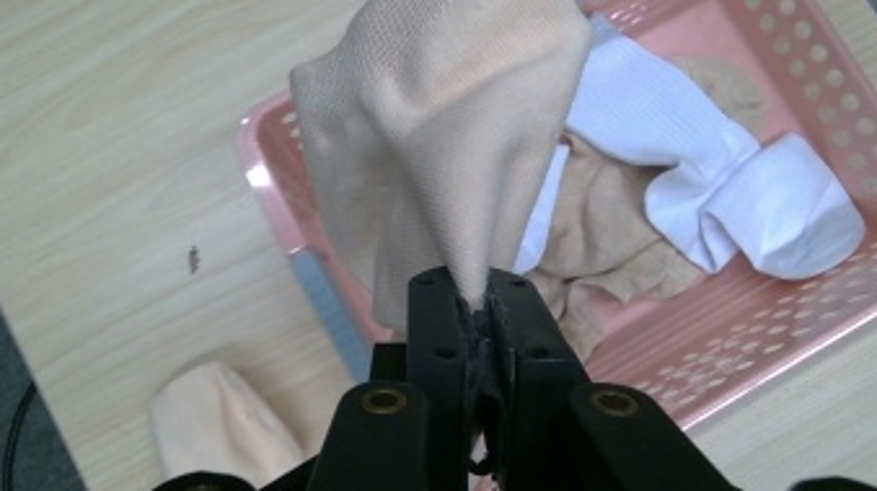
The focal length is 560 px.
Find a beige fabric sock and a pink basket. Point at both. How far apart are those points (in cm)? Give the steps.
Beige fabric sock: at (223, 435), depth ≈ 30.5 cm
Pink basket: at (694, 344), depth ≈ 30.4 cm
Gap across the image ≈ 26.1 cm
Depth gap = 30.5 − 30.4 = 0.1 cm
Total distance = √(gap across the image² + depth gap²) = √(26.1² + 0.1²) = 26.1 cm
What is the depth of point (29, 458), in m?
0.93
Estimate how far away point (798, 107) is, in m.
0.32
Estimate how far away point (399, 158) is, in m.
0.12
